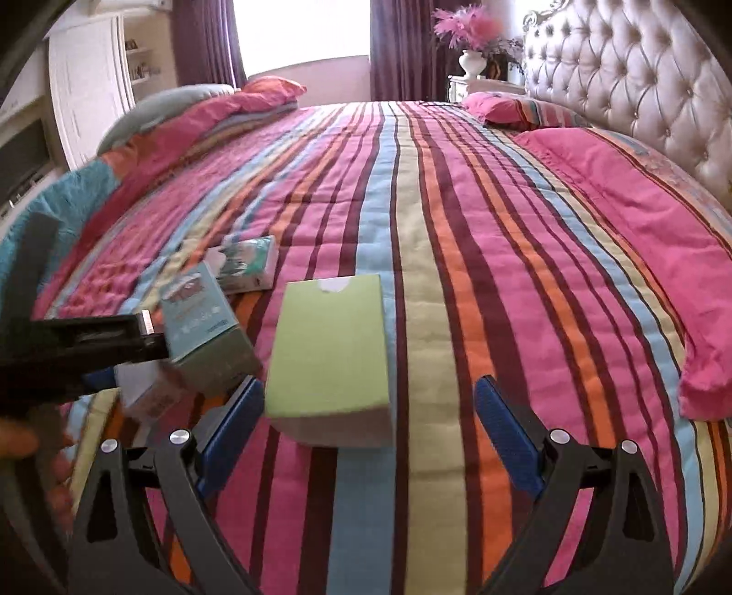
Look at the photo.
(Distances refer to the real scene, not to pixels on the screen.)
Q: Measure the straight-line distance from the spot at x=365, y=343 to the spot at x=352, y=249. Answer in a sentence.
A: The vector from the spot at x=365, y=343 to the spot at x=352, y=249 has a length of 144 millimetres.
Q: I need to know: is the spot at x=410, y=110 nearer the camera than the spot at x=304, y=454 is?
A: no
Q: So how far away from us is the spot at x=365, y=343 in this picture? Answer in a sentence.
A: The spot at x=365, y=343 has a depth from the camera of 121 millimetres.
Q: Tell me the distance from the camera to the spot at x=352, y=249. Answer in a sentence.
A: From the lens, the spot at x=352, y=249 is about 249 millimetres away.
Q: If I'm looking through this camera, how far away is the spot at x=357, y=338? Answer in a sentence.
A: The spot at x=357, y=338 is at a depth of 123 millimetres.
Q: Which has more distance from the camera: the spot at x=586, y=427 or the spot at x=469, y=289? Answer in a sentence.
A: Of the spot at x=469, y=289 and the spot at x=586, y=427, the one farther from the camera is the spot at x=469, y=289.
